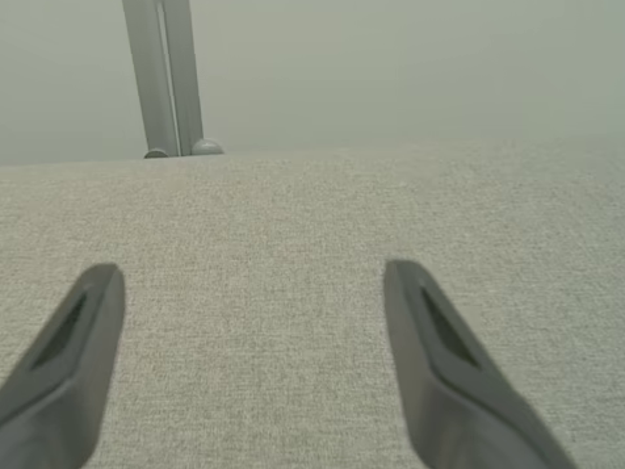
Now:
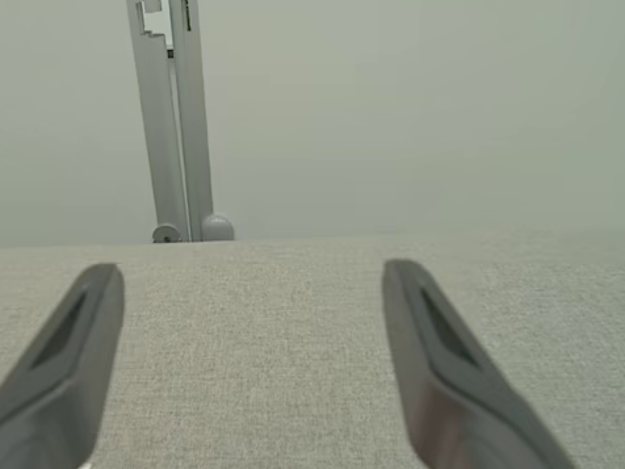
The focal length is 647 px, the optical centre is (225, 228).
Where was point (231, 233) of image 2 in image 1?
[221, 151]
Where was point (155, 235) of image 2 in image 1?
[146, 156]
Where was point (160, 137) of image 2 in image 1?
[148, 60]
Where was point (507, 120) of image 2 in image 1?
[496, 35]
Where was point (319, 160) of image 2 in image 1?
[308, 81]
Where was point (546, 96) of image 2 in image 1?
[535, 10]
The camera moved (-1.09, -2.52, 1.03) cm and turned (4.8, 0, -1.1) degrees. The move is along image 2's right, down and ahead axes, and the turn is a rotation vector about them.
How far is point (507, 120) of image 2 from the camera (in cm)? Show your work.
Match in image 1: (496, 35)
Lens distortion: small
Without the rotation = (496, 35) rotated by (-4.8, 0, 1.1) degrees = (493, 98)
Parallax in y = 98 - 120 = -22 px
Pixels from centre = 98 - 228 = -130 px
Depth = (focal length * move down - pixels from centre * move ahead) / parallax = (647 * (-2.52) - (-130) * 1.03) / (-22) = (-1630.44 - (-133.9)) / (-22) = -1496.54 / (-22) = 68.0 cm
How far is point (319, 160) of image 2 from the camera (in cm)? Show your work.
Match in image 1: (308, 81)
Lens distortion: small
Without the rotation = (308, 81) rotated by (-4.8, 0, 1.1) degrees = (309, 139)
Parallax in y = 139 - 160 = -21 px
Pixels from centre = 139 - 228 = -89 px
Depth = (focal length * move down - pixels from centre * move ahead) / parallax = (647 * (-2.52) - (-89) * 1.03) / (-21) = (-1630.44 - (-91.67)) / (-21) = -1538.77 / (-21) = 73.3 cm
